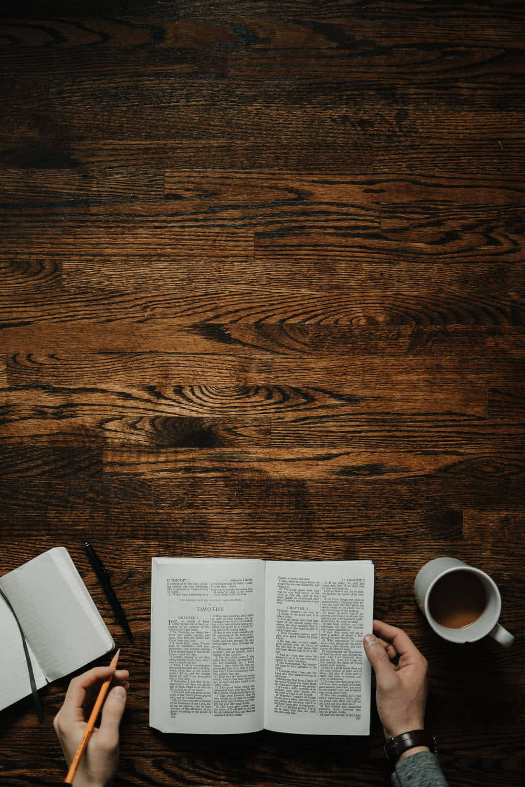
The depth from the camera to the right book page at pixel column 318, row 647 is 774 millimeters.
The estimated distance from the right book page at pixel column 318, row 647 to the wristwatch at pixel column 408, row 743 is 141 millimeters.
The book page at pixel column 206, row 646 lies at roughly 773 millimeters from the camera.
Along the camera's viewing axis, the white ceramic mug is 728 millimeters out.
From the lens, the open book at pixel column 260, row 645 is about 775 millimeters away.
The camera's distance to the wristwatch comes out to 709 millimeters.
